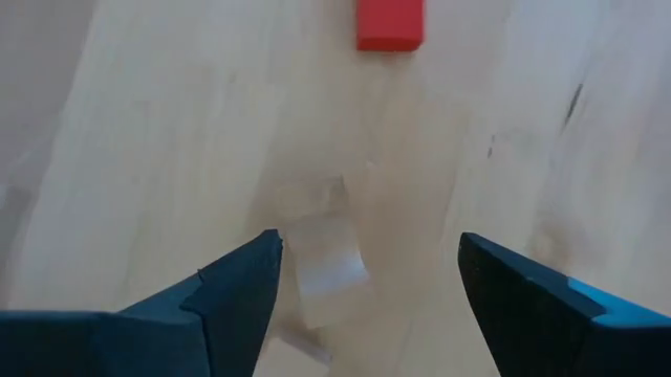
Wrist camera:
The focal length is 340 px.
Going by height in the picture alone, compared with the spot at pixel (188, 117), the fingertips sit lower.
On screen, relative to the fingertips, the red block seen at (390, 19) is higher.
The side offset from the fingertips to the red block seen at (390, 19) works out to 1.4 cm to the right.
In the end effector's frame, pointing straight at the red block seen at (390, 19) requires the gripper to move up.
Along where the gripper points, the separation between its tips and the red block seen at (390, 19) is 8.3 cm.
